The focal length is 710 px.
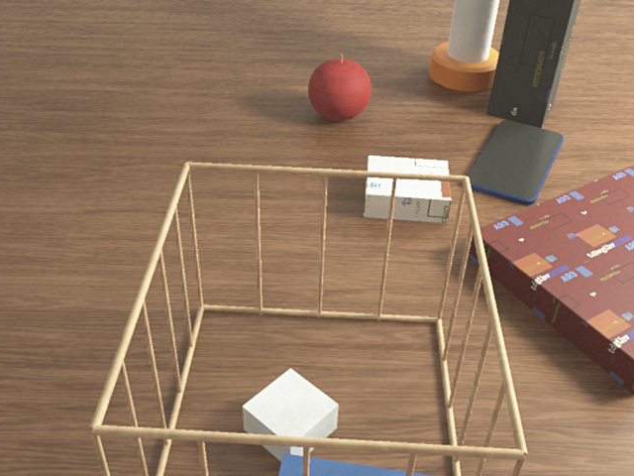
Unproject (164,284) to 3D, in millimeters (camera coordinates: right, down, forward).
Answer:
(-99, 30, 459)

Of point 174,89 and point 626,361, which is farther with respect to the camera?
point 174,89

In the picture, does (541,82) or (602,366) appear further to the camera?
(541,82)

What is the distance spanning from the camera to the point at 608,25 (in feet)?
3.697

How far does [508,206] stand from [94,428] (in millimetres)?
518

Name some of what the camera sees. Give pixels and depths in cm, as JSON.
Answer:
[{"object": "phone", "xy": [515, 162], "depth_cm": 78.7}, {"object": "box", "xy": [625, 269], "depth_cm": 61.5}, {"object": "block", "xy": [290, 413], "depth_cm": 49.0}]

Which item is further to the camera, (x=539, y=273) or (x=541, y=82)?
(x=541, y=82)

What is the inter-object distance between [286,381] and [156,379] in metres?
0.103

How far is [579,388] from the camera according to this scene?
0.549 m

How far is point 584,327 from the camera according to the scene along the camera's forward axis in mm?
566

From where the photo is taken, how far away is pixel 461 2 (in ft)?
2.903

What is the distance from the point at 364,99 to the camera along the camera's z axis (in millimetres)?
833

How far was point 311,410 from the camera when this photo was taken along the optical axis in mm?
493

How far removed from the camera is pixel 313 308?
60.9 cm

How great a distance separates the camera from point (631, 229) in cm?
65.9

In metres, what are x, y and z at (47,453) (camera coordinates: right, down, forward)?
(-0.187, 0.149, 0.490)

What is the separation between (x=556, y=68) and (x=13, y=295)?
62.4 cm

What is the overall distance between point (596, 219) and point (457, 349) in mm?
207
